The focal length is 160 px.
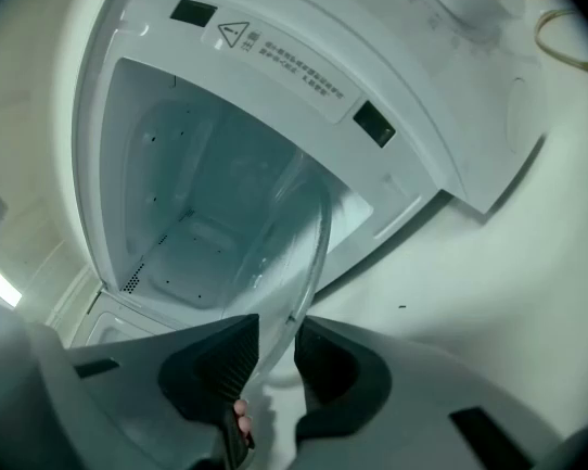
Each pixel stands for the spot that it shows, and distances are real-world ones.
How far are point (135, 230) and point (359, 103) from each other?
32.0 centimetres

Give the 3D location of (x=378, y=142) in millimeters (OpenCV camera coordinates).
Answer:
(44, -47, 74)

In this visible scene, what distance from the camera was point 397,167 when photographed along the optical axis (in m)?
0.081

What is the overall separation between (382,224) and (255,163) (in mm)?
275

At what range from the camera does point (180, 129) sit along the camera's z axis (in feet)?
0.629

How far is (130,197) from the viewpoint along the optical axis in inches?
6.35

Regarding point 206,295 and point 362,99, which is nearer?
point 362,99

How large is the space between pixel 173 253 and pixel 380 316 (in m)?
0.363

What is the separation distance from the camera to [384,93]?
0.183ft

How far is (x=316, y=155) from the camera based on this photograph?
7.9 centimetres

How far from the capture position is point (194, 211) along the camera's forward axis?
14.80 inches

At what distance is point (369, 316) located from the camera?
0.120 metres

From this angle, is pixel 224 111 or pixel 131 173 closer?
pixel 131 173

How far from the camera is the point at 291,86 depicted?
0.189 feet

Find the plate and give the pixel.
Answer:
(312,257)

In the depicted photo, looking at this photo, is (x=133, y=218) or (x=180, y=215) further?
(x=180, y=215)

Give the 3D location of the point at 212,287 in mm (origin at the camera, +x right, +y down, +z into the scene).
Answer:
(-166, 108, 303)

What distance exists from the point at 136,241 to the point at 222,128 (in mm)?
253
